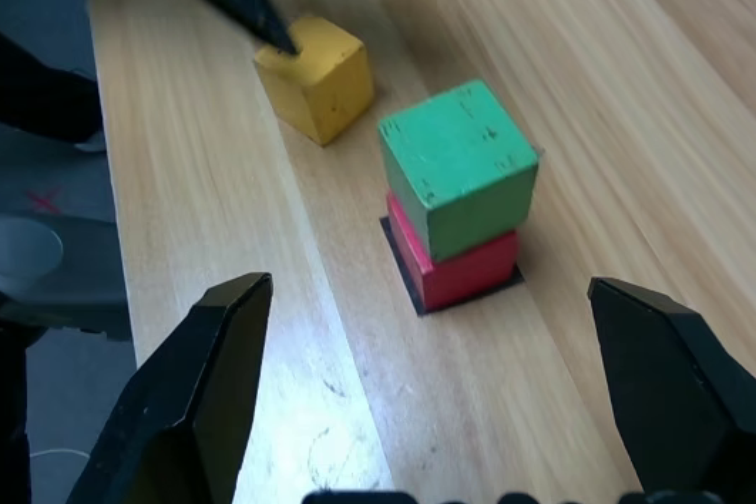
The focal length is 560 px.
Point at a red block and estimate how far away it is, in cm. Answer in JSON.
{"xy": [453, 281], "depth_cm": 22.2}
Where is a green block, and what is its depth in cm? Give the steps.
Location: (459, 160)
Opposite edges: (429, 101), (496, 236)
Size in pixels = sqrt((496 - 429)**2 + (236 - 101)**2) = 151 px
Physical size ~ 5.3 cm
Depth = focal length * physical size / size in pixels = 560 * 5.3 / 151 = 19.7 cm
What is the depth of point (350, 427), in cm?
22.2
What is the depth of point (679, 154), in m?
0.263
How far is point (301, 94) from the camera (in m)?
0.259
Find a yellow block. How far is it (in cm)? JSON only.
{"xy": [321, 88], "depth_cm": 26.1}
